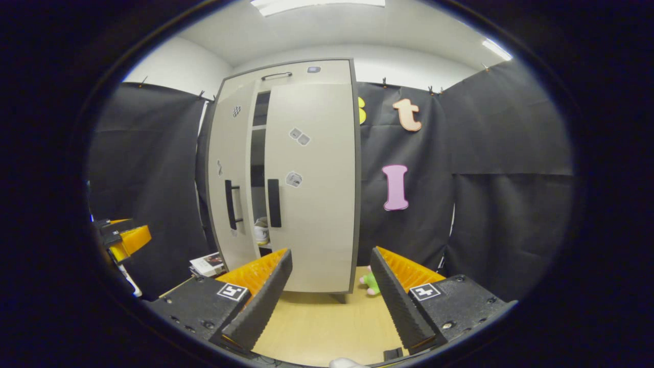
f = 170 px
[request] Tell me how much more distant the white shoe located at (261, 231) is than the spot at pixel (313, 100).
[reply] 9.6 cm
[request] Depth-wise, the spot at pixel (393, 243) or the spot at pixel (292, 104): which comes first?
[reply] the spot at pixel (292, 104)
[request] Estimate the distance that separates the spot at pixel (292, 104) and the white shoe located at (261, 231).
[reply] 47.9 cm
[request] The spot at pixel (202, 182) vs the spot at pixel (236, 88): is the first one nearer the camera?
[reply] nope
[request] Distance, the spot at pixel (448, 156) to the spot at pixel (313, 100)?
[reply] 104.7 cm
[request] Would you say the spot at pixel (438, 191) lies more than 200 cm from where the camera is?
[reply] nope
